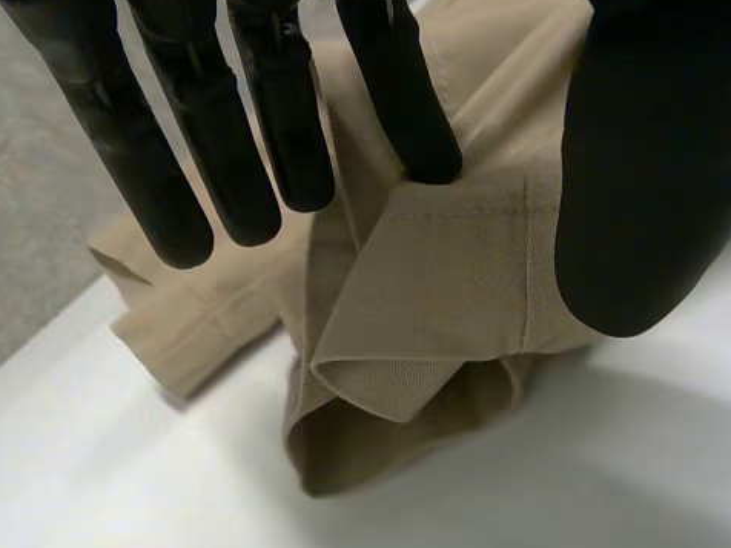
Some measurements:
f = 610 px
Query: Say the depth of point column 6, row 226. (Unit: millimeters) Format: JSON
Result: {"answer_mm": 551}
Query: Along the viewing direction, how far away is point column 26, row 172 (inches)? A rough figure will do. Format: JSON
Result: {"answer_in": 22}
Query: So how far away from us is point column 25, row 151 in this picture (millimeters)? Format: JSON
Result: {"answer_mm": 552}
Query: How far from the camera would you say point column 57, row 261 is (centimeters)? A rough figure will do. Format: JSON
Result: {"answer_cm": 58}
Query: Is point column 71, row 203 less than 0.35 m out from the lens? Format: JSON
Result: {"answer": false}
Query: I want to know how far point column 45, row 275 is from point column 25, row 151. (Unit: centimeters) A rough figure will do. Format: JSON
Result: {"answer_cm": 12}
